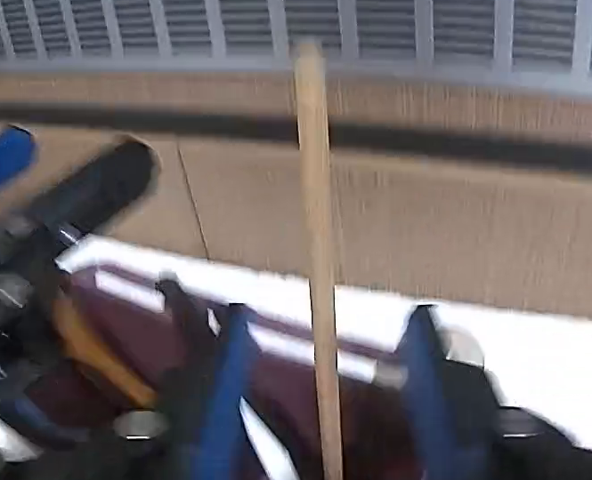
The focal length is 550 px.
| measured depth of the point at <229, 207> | 36.6 centimetres |
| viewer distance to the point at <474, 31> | 23.0 centimetres |
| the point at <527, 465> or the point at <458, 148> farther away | the point at <458, 148> |
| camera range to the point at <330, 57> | 26.6 centimetres |
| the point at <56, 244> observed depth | 13.0 centimetres |
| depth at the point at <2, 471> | 7.5 centimetres |
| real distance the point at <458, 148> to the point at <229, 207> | 15.8 centimetres |
